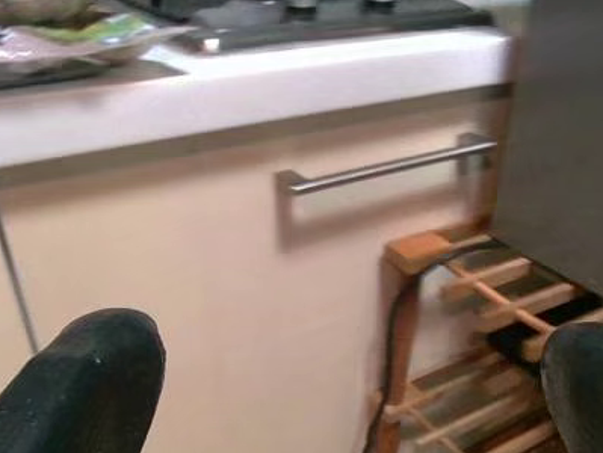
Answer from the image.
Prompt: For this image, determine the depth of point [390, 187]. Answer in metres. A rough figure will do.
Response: 0.54 metres

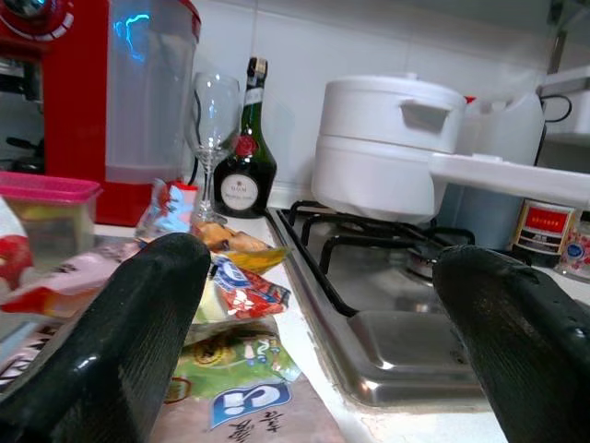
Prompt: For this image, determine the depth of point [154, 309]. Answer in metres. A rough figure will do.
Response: 0.07 metres

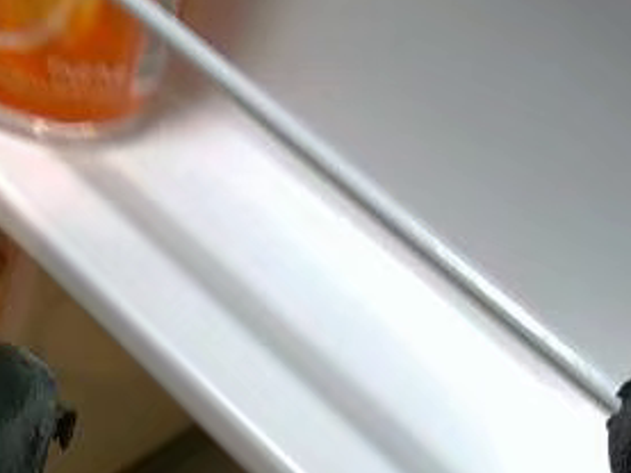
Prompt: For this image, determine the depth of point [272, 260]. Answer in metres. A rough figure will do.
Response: 0.22 metres

